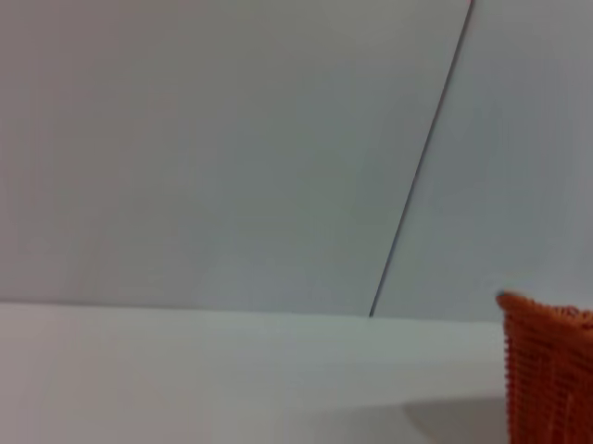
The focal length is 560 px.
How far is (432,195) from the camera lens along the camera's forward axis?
59.6cm

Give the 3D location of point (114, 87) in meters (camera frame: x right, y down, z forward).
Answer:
(-0.141, -0.110, 0.457)

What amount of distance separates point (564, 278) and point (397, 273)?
0.777 feet

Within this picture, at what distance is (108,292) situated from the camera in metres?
0.523

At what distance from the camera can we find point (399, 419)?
0.468 m

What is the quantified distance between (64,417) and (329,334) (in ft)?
0.939

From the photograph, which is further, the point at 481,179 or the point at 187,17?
the point at 481,179

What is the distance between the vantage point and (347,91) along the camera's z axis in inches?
20.46

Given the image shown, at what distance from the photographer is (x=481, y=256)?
2.135 feet

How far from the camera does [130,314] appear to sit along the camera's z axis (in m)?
0.532

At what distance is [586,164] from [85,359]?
0.560 metres

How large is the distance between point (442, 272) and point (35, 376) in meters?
0.427

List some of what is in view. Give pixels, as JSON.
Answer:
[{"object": "orange basket", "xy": [548, 369]}]

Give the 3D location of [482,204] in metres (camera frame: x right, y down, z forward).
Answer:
(0.210, -0.022, 0.622)

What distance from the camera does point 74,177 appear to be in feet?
1.556

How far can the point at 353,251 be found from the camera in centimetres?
59.2
